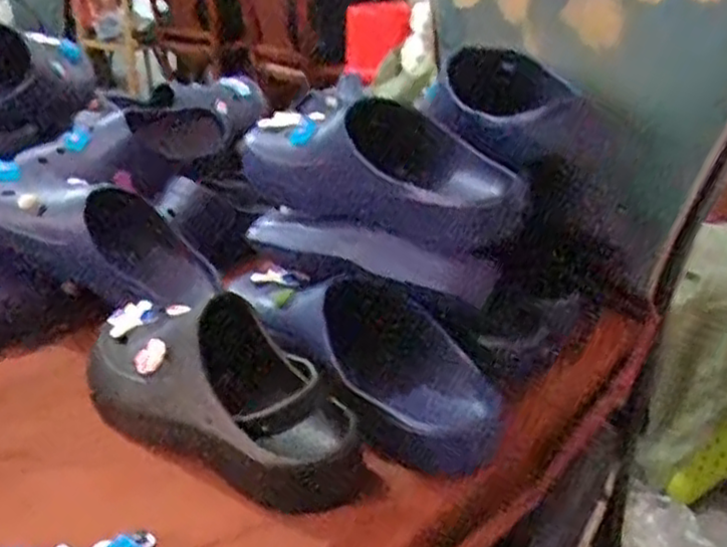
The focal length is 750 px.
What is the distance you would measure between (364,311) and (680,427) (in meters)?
1.12

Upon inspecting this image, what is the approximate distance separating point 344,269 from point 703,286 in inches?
40.41

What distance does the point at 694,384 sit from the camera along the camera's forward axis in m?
1.45

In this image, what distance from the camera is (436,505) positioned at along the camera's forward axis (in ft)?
1.71

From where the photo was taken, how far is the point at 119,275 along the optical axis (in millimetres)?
722

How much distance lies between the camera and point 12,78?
36.30 inches

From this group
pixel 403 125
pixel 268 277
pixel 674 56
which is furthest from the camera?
pixel 674 56

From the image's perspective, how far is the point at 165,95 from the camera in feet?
3.80

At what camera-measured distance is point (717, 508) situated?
1323 mm

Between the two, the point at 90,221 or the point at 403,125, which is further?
the point at 90,221

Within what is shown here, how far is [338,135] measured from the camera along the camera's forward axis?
60.0 centimetres

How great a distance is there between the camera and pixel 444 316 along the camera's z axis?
2.063 feet

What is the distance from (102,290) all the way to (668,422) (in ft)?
3.92

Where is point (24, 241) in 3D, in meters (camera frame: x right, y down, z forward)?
(-0.318, -0.030, 0.701)

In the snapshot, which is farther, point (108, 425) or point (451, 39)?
point (451, 39)

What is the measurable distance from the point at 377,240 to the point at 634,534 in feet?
3.10

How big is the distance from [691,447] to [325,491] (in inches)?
41.67

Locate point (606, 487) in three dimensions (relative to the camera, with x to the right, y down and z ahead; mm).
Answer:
(263, 232, 810)

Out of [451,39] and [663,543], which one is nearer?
[451,39]

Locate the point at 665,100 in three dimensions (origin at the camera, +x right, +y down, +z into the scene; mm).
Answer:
(389, -224, 963)

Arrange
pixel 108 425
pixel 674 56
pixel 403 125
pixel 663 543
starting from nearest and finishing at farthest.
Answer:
pixel 108 425 → pixel 403 125 → pixel 674 56 → pixel 663 543

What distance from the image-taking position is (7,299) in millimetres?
703

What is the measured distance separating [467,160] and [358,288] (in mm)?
142
